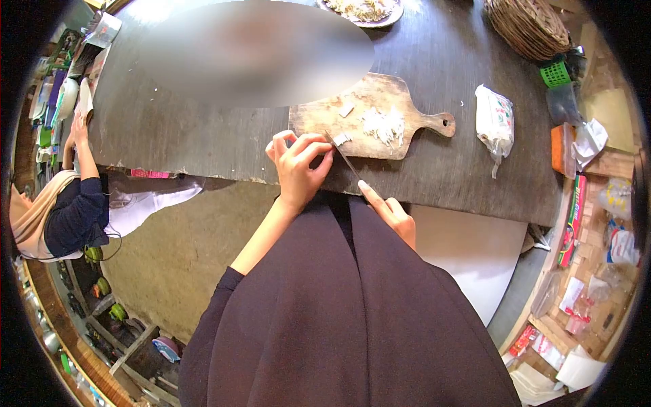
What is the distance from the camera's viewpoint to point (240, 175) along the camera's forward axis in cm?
36.9

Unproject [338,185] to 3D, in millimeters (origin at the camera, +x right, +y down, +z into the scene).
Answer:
(17, -29, 375)

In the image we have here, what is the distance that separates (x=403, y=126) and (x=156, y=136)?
0.524 meters

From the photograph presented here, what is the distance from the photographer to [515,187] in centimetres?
38.4

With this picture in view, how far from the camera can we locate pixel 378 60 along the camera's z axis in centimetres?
32.9

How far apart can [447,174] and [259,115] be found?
0.383m

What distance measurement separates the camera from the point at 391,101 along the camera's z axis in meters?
0.335

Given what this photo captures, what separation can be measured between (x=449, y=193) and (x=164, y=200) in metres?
1.213

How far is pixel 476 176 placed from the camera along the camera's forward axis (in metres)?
0.377

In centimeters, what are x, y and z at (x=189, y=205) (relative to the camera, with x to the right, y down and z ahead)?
(-107.7, 3.1, 135.8)

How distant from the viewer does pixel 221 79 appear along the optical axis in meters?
0.325

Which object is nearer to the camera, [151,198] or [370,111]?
[370,111]

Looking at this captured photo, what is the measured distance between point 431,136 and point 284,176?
28.6cm

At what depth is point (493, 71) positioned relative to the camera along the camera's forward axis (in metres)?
0.334

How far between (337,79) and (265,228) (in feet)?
0.952

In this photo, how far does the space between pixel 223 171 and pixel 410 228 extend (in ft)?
1.148

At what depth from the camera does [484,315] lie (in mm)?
577

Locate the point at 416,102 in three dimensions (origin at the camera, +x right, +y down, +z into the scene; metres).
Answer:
(0.169, -0.191, 0.350)

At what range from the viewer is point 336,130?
345 mm
